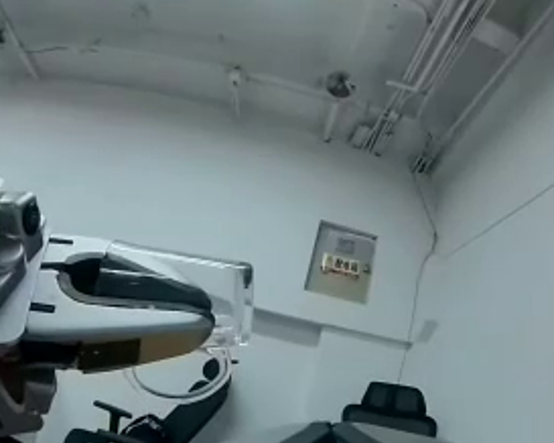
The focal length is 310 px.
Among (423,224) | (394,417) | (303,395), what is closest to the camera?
(394,417)

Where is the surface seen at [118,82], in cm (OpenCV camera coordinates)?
(-133.2, -118.8, 247.5)

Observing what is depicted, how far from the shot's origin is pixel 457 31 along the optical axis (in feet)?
4.71

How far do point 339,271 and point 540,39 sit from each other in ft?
5.93

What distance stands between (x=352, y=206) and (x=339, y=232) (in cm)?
22.7

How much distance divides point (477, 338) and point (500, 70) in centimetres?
151.8

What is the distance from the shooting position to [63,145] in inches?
89.30

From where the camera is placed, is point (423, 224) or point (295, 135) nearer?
point (423, 224)

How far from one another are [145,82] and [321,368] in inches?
99.28

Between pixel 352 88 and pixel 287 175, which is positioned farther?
pixel 287 175

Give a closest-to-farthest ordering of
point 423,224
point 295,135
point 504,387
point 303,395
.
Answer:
point 504,387 < point 303,395 < point 423,224 < point 295,135

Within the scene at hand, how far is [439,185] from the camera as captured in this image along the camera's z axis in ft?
7.23

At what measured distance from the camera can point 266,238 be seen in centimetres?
200.9

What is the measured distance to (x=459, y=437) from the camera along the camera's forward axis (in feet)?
3.54

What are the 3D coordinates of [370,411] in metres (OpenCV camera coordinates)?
(0.436, 0.910, 1.249)

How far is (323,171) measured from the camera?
2239mm

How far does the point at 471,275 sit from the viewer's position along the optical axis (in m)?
1.47

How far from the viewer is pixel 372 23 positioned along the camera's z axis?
67.81 inches

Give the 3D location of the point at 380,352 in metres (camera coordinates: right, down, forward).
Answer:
(0.645, 0.818, 1.737)

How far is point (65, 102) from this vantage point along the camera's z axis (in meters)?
2.45

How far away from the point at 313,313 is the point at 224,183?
3.504ft

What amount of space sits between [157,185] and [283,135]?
978 millimetres

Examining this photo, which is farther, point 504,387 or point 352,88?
point 352,88
